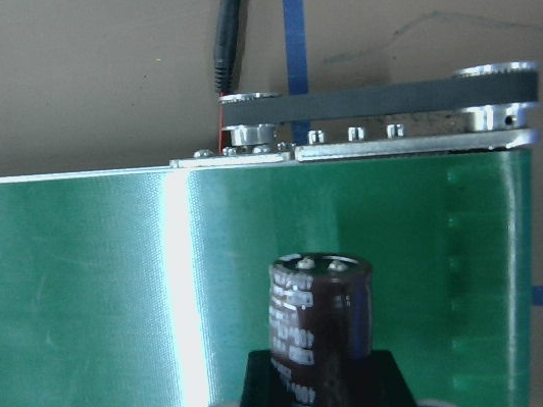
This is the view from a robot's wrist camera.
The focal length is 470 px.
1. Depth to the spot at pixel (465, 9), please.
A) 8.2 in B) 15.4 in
A) 8.2 in
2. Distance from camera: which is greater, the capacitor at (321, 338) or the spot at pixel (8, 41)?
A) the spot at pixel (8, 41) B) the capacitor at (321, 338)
A) the spot at pixel (8, 41)
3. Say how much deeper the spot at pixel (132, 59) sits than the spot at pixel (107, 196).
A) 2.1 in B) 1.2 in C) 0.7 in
A) 2.1 in
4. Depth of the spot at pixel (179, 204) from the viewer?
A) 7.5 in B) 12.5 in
A) 7.5 in
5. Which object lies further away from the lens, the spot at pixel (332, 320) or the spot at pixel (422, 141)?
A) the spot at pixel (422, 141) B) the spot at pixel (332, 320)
A) the spot at pixel (422, 141)
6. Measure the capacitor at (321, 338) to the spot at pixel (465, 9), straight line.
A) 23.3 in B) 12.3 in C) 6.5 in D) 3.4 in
C) 6.5 in
